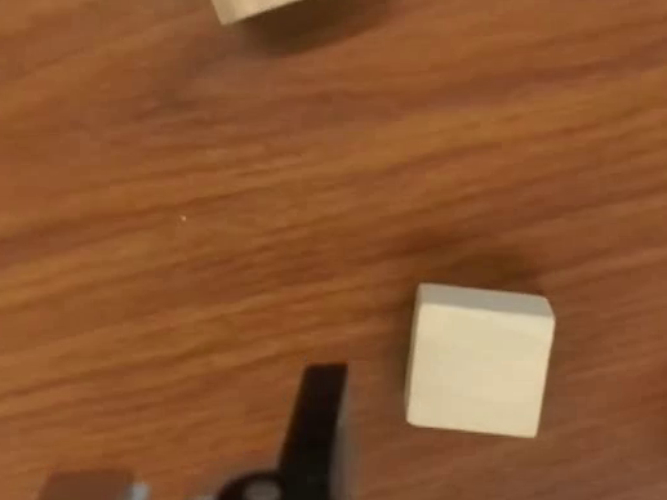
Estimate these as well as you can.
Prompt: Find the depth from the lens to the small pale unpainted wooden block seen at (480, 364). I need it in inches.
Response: 8.0

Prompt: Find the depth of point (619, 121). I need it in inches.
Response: 8.0

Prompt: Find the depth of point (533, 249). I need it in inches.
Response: 8.3

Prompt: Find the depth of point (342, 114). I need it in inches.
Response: 8.2

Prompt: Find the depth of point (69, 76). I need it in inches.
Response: 8.3

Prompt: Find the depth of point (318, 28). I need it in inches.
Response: 8.0

